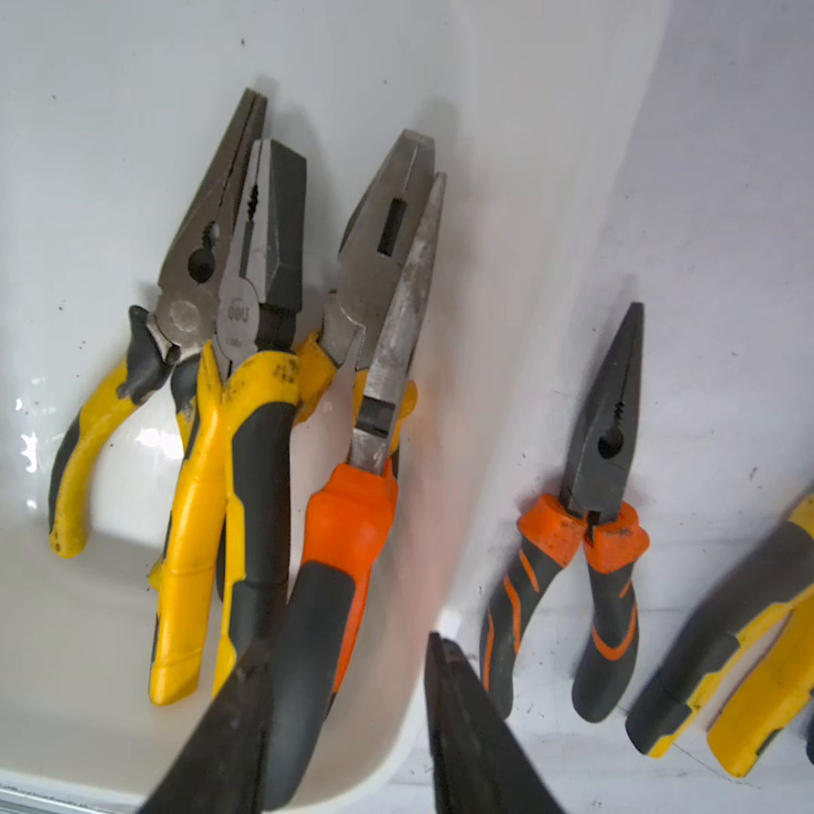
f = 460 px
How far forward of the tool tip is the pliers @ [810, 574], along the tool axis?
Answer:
Something like 57 mm.
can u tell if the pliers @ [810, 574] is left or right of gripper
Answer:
Right!
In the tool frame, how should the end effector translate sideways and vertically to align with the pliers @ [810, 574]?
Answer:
Move 161 mm to the right and 32 mm down.
